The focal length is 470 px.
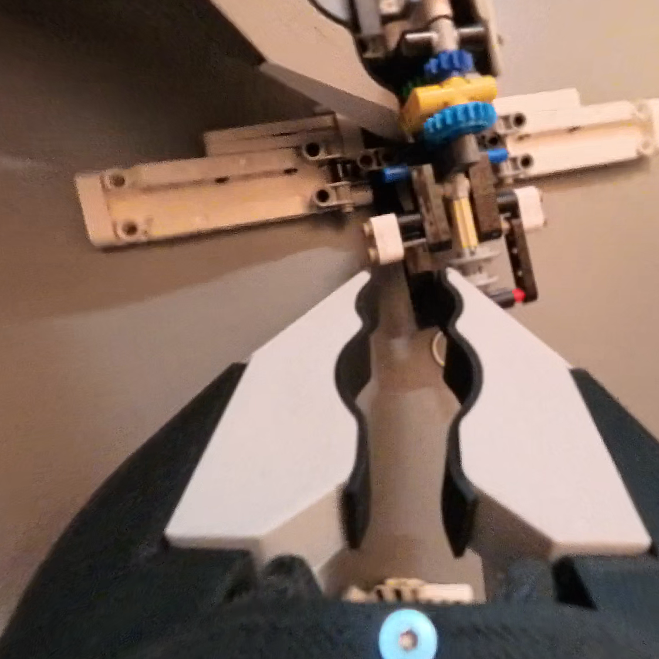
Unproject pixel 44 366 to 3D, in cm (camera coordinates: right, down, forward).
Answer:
(-9.0, 1.2, 17.4)

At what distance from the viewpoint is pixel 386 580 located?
175mm

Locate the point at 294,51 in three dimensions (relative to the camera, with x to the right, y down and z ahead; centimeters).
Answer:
(-0.8, -7.2, 12.4)

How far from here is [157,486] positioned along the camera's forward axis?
0.077 m

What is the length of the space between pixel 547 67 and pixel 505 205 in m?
0.098

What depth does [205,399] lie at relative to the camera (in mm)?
91

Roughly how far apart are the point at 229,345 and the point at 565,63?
190 millimetres

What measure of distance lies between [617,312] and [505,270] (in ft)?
0.193

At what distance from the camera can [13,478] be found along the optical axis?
171 mm

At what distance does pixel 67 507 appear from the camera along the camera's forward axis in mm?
172

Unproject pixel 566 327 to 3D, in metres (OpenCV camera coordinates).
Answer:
(0.102, -0.001, 0.188)

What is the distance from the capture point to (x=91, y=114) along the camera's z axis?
180 mm

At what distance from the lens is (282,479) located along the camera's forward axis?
7.4 cm

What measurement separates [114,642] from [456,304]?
8.7cm

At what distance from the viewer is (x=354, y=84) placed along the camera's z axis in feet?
0.438

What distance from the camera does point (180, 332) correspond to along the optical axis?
0.178 meters
